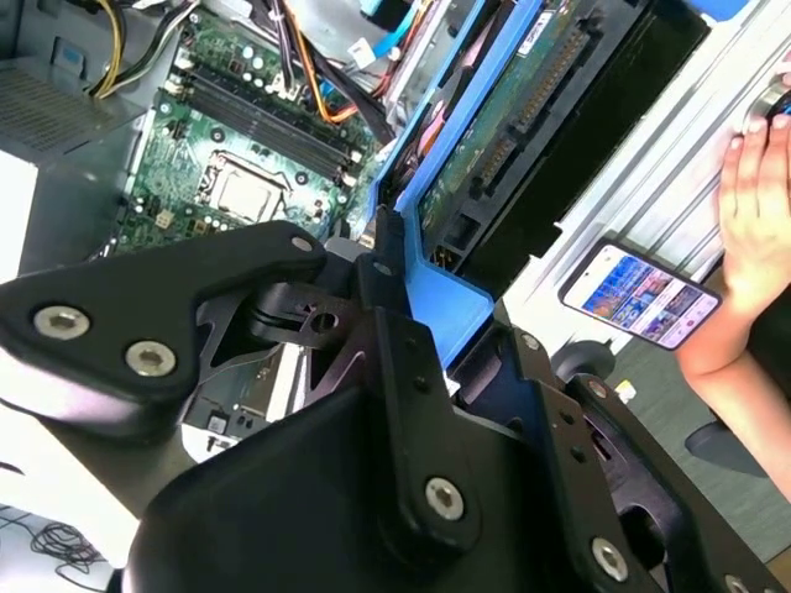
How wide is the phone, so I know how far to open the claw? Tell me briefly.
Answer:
Approximately 7.8 cm.
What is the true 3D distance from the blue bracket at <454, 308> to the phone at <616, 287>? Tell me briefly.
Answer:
Straight line: 41.5 cm.
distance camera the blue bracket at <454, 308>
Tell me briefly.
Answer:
12.9 cm or so.
